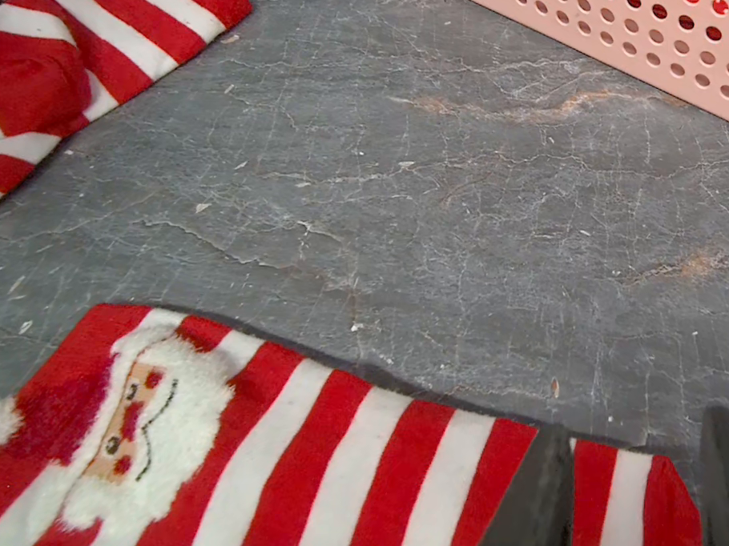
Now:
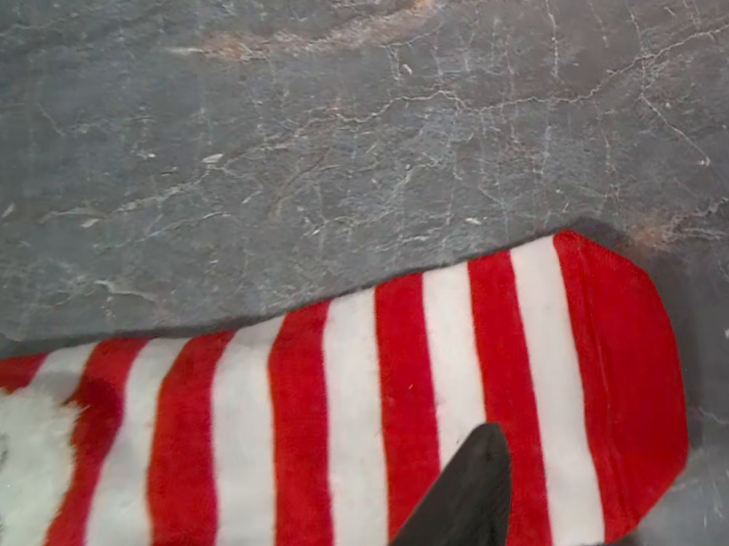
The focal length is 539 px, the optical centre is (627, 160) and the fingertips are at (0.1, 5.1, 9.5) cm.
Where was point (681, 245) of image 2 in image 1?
[723, 271]
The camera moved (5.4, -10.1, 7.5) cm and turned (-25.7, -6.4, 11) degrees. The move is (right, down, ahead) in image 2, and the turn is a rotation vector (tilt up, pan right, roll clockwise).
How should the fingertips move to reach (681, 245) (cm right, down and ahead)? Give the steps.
In image 1: (723, 271)
Lens distortion: small
Without the rotation = (723, 271) rotated by (25.7, 6.4, -11) degrees = (786, -2)
Parallax in y = -2 - 245 = -247 px
Pixels from centre = -2 - 160 = -162 px
Depth = (focal length * move down - pixels from centre * move ahead) / parallax = (539 * (-10.1) - (-162) * 7.5) / (-247) = (-5443.9 - (-1215)) / (-247) = -4228.9 / (-247) = 17.1 cm
Right of the camera ~ 1.7 cm
Down from the camera ~ 2.5 cm
From the fingertips = (right, down, depth) - fingertips = (1.7, 2.5, 17.1) - (0.1, 5.1, 9.5) = (1.6, -2.6, 7.6) cm
Would closing now pinch that exact spot? no
